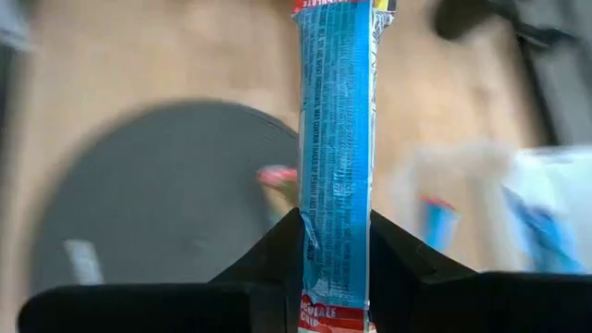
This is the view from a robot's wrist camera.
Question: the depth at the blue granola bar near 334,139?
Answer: 3.5 in, roughly.

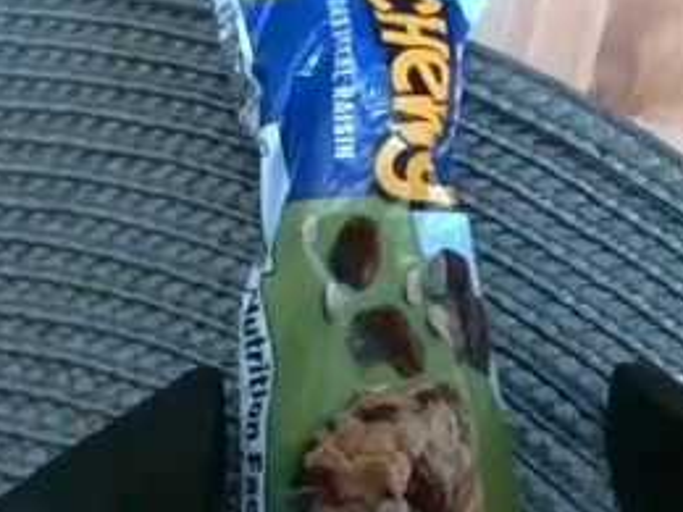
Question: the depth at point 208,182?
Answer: 4.8 in, roughly.

